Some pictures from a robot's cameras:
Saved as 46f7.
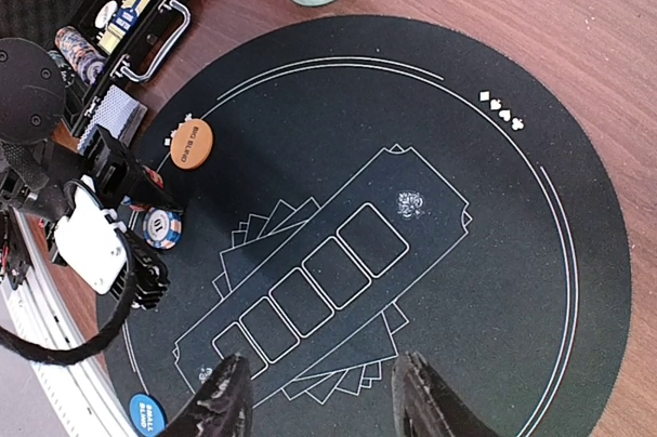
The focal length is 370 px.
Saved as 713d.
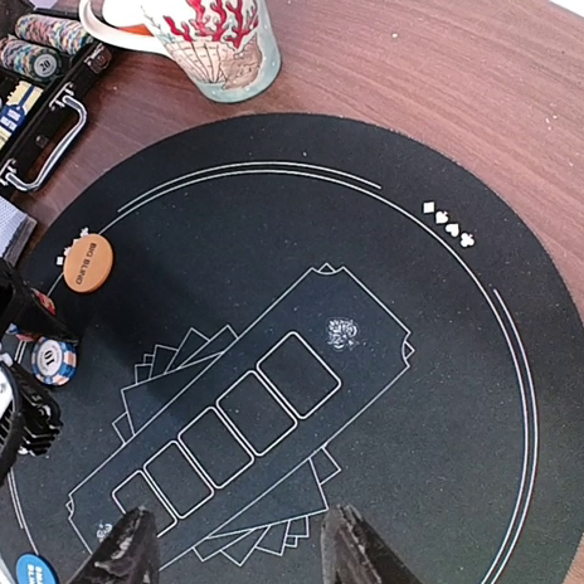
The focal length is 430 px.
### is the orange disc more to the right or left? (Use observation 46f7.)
left

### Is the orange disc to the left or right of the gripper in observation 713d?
left

